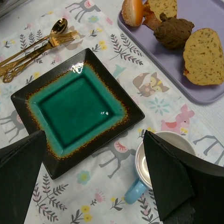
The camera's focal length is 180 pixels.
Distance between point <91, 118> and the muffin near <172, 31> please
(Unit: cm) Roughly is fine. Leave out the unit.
23
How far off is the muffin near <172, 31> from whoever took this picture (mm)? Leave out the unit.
362
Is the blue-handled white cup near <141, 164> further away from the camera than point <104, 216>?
No.
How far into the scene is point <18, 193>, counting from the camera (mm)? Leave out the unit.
98
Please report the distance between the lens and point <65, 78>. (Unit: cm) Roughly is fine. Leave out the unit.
40
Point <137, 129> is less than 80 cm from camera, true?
Yes.
